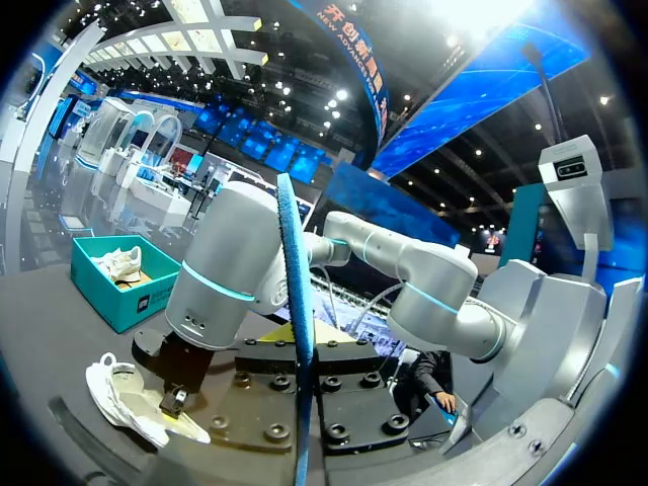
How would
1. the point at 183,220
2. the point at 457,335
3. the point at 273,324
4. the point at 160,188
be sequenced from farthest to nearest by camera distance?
the point at 183,220 → the point at 160,188 → the point at 273,324 → the point at 457,335

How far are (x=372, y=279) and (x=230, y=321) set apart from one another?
2626 millimetres

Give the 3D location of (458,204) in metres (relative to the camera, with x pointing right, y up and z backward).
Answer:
(5.153, 1.392, -6.501)

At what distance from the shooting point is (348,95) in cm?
422.4

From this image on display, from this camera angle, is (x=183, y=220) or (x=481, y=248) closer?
(x=183, y=220)

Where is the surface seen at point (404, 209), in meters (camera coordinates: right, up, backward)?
(1.081, 0.408, -2.468)

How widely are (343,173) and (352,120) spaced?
380.8 centimetres

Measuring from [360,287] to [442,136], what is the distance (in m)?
3.599

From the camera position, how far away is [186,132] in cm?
581.3

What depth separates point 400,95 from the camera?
369.2 cm

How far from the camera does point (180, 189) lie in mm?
5124

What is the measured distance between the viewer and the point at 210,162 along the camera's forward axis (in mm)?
5878

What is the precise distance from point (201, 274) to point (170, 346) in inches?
4.41

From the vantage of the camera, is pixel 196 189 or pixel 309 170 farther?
pixel 309 170

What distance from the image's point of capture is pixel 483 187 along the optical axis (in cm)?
491.7

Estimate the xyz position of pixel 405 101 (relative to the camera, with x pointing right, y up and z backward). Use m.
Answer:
(2.007, 3.174, -3.782)

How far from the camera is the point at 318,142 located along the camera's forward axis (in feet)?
21.386

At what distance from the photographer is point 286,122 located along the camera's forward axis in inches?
246.94

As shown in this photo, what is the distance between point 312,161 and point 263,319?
6204 mm

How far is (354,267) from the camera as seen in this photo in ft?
8.717

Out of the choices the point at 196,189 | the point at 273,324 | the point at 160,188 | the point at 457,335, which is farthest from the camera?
the point at 196,189

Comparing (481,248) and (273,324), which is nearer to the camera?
(273,324)

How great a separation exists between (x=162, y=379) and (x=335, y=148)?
7.214m
